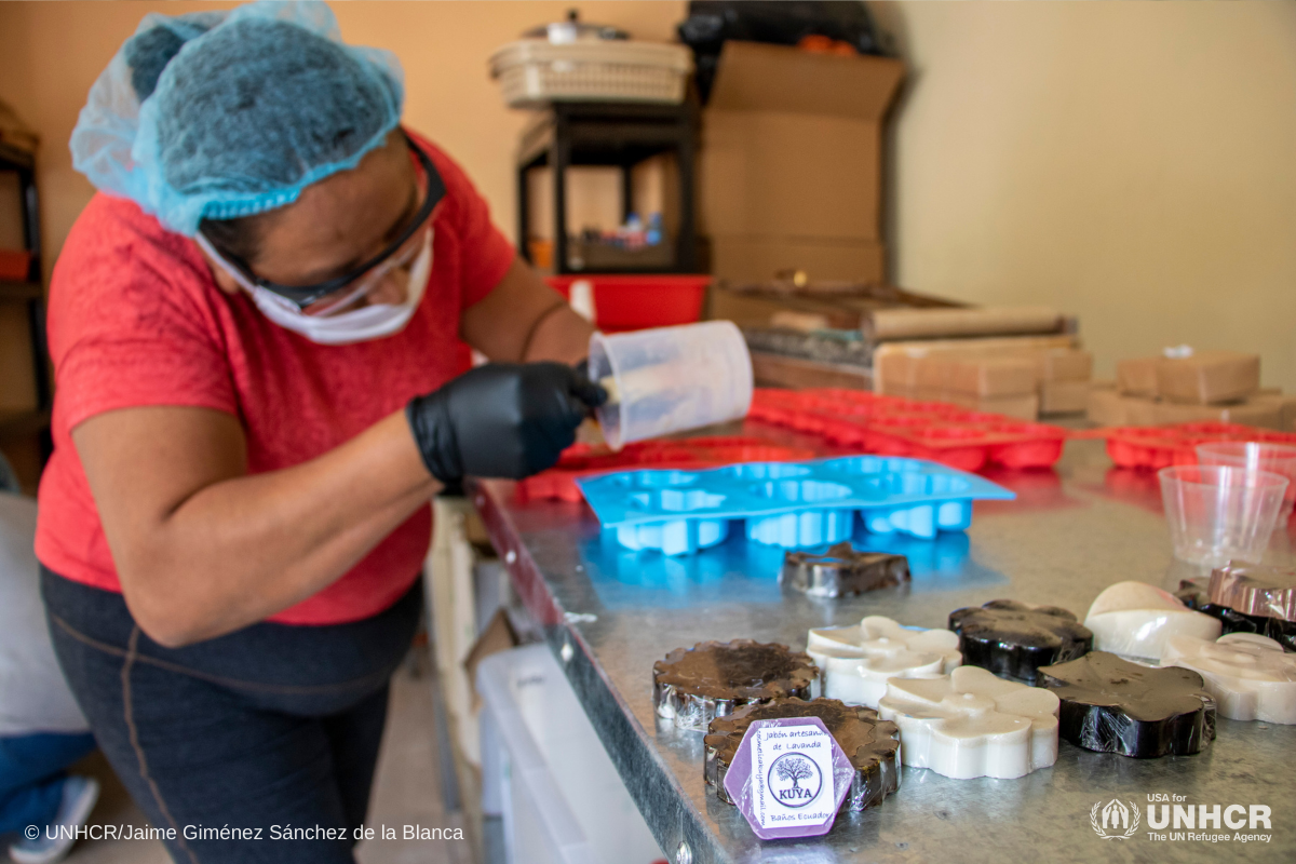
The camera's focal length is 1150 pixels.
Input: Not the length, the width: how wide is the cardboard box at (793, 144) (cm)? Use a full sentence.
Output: The true width of the cardboard box at (793, 144) is 40.5 cm.
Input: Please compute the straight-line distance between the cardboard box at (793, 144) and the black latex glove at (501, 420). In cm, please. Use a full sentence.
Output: As the crow flies, the cardboard box at (793, 144) to the black latex glove at (501, 420) is 151.3 cm.
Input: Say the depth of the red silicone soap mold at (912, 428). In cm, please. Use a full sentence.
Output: The estimated depth of the red silicone soap mold at (912, 428) from the camera is 96.7 cm.
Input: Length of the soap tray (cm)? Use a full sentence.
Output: The estimated length of the soap tray is 27.2 cm.
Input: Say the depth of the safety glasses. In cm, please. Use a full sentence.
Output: The distance from the camera to the safety glasses is 77.7 cm.
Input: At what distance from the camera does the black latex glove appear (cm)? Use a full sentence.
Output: The black latex glove appears at a camera distance of 72.3 cm.
